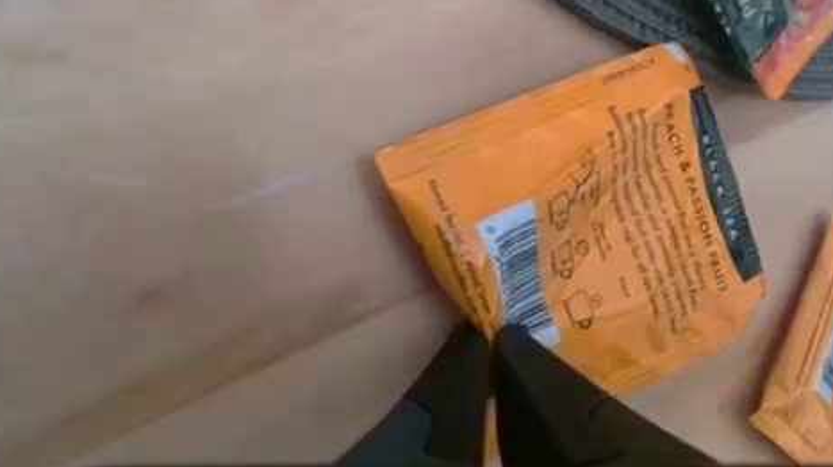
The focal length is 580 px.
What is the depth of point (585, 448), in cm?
6.2
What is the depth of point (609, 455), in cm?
6.1
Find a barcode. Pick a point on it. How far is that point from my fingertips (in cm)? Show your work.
Where the fingertips would meet: pixel (489, 355), depth ≈ 11.0 cm
Barcode: pixel (519, 268), depth ≈ 9.9 cm
Forward = object depth - fingertip depth = 9.9 - 11.0 = -1.1 cm
Right of the fingertips ≈ 0.4 cm
Down from the fingertips ≈ -1.7 cm
Straight-line distance = √(forward² + right² + down²) = √((-1.1)² + 0.4² + (-1.7)²) = 2.1 cm
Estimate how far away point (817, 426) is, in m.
0.136
